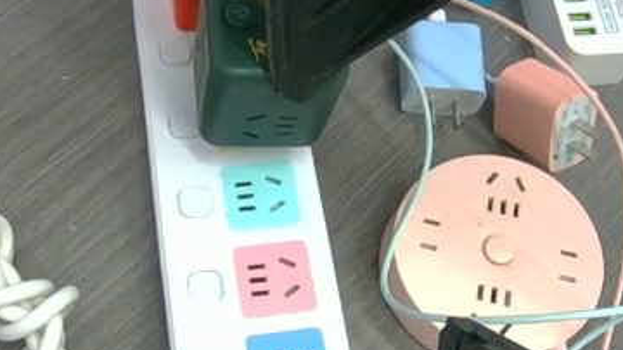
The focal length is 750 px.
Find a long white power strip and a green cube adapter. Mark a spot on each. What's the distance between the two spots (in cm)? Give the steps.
Long white power strip: pixel (256, 321), depth: about 33.2 cm
Green cube adapter: pixel (251, 115), depth: about 31.2 cm
Difference across the image: about 8.8 cm
Depth difference = 33.2 - 31.2 = 2.0 cm
Distance = sqrt(difference across the image^2 + depth difference^2) = sqrt(8.8^2 + 2.0^2) = 9.0 cm
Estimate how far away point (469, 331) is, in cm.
12.8
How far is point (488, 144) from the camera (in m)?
0.403
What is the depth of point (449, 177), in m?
0.363
